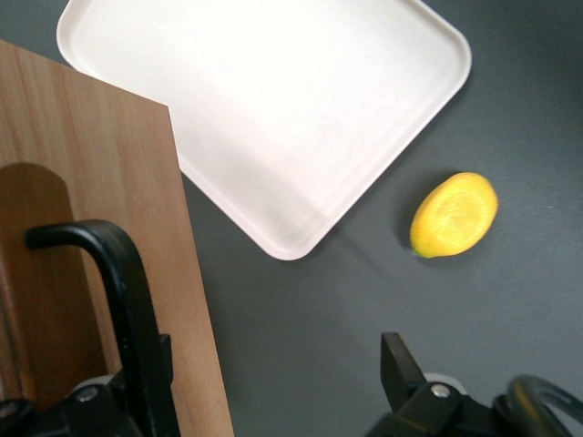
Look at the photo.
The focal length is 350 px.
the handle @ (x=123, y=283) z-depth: 0.106 m.
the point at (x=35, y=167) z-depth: 0.130 m.
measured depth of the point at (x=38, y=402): 0.113 m.
